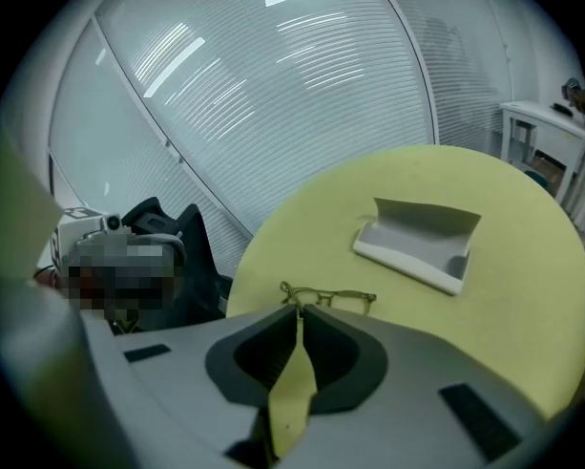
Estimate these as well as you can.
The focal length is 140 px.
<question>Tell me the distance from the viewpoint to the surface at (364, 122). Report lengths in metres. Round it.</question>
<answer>Around 0.46 metres.</answer>
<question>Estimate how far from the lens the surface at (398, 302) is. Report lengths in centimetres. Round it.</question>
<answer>Approximately 15 centimetres.</answer>
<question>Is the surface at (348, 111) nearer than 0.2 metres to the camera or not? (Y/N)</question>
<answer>N</answer>
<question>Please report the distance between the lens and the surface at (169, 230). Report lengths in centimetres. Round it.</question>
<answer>It's 31 centimetres away.</answer>
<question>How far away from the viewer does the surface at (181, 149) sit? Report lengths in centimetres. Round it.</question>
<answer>About 47 centimetres from the camera.</answer>
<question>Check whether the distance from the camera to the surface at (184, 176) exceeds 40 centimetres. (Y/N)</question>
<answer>Y</answer>
